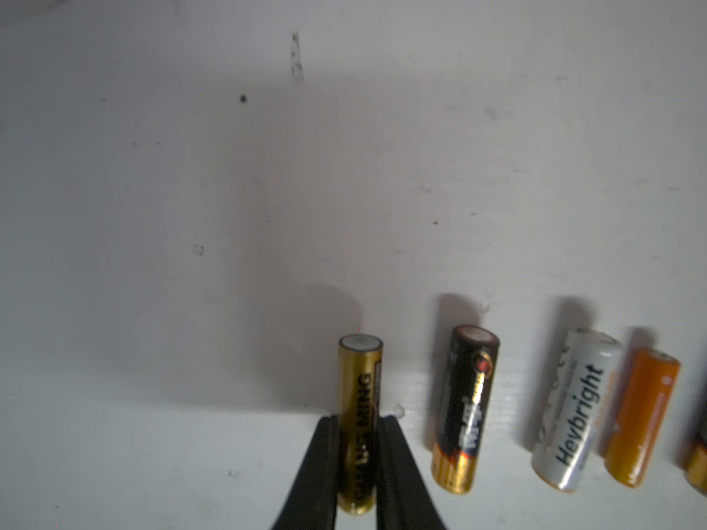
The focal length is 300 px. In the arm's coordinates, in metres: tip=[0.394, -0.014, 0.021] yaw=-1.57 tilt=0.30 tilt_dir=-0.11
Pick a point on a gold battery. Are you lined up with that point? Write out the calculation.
Gold battery: pixel (359, 372)
Going straight down, the gripper lands at: (360, 428)
Offset right in the image ≈ -0.001 m
Offset up in the image ≈ 0.025 m
Image right, in the arm's axes = (cos(yaw), sin(yaw)) = (cos(-1.57), sin(-1.57)) = (0.001, -1.000)
Image up, in the arm's axes = (-sin(yaw), cos(yaw)) = (1.000, 0.001)
Move = offset right × image right + offset up × image up = -0.001 × (0.001, -1.000) + 0.025 × (1.000, 0.001) = (0.025, 0.001) m
New position = tip + move = (0.394, -0.014) + (0.025, 0.001) = (0.419, -0.013) m
Distance to move = √(0.025² + 0.001²) = 0.025 m
Lined up (within 0.02 m)? 0.025 ≥ 0.02, so no
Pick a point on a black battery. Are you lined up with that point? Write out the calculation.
Black battery: pixel (467, 404)
Going straight down, the gripper lands at: (360, 428)
Offset right in the image ≈ 0.032 m
Offset up in the image ≈ 0.011 m
Image right, in the arm's axes = (cos(yaw), sin(yaw)) = (cos(-1.57), sin(-1.57)) = (0.001, -1.000)
Image up, in the arm's axes = (-sin(yaw), cos(yaw)) = (1.000, 0.001)
Move = offset right × image right + offset up × image up = 0.032 × (0.001, -1.000) + 0.011 × (1.000, 0.001) = (0.011, -0.032) m
New position = tip + move = (0.394, -0.014) + (0.011, -0.032) = (0.405, -0.046) m
Distance to move = √(0.011² + (-0.032)²) = 0.034 m
Lined up (within 0.02 m)? 0.034 ≥ 0.02, so no
